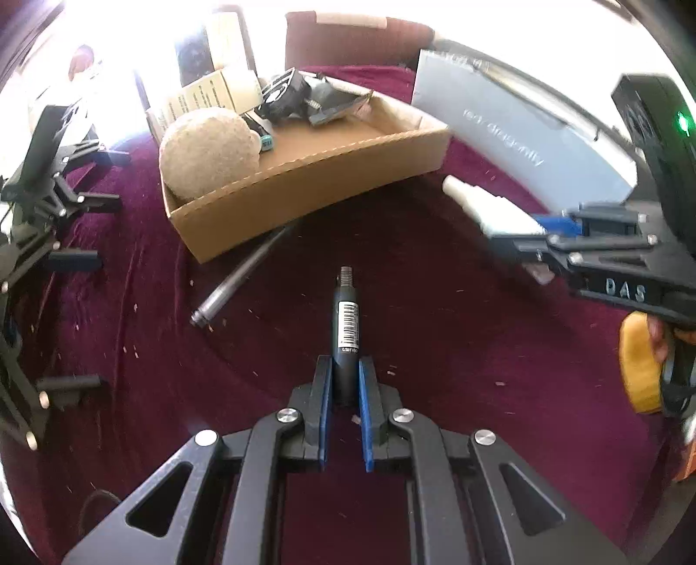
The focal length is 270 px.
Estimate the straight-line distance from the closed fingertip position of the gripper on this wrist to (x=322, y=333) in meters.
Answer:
0.022

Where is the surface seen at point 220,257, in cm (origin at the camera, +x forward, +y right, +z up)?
(16.3, -8.3, 2.4)

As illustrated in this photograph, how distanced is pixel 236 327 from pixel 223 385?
3.3 cm

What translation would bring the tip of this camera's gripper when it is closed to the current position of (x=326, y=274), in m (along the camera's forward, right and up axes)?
(0.031, -0.011, 0.047)

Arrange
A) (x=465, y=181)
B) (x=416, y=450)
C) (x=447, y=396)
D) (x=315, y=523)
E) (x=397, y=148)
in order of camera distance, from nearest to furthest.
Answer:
1. (x=416, y=450)
2. (x=315, y=523)
3. (x=447, y=396)
4. (x=397, y=148)
5. (x=465, y=181)

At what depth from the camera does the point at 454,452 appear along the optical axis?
0.067 m

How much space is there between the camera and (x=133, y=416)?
107 mm

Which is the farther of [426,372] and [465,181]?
[465,181]

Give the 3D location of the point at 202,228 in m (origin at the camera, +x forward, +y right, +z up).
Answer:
(0.126, -0.076, 0.035)

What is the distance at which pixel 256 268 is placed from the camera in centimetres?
16.1

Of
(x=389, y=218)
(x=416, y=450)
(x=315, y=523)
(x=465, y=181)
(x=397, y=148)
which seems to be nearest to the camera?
(x=416, y=450)

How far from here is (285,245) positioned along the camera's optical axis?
6.73 inches

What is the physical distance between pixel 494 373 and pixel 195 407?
0.168 m

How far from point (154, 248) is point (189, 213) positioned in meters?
0.084

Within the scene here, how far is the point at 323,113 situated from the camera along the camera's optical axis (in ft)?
0.703

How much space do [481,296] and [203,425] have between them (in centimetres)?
18.2

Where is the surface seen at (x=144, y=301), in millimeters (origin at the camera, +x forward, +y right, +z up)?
(143, -135, -5)

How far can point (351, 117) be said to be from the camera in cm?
25.1

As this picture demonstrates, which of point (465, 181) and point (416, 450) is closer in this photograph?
point (416, 450)

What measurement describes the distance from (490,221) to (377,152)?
0.083 meters

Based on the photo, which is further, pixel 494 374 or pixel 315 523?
pixel 494 374

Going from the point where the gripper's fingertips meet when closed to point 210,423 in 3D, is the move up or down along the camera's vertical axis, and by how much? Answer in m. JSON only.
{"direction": "down", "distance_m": 0.031}

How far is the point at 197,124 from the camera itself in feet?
0.379

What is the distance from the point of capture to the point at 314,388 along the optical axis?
0.098m

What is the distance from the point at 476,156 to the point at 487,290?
0.631ft

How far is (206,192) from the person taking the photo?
0.134 m

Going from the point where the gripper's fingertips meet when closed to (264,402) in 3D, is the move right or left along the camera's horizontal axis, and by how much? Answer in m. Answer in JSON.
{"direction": "left", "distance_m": 0.040}
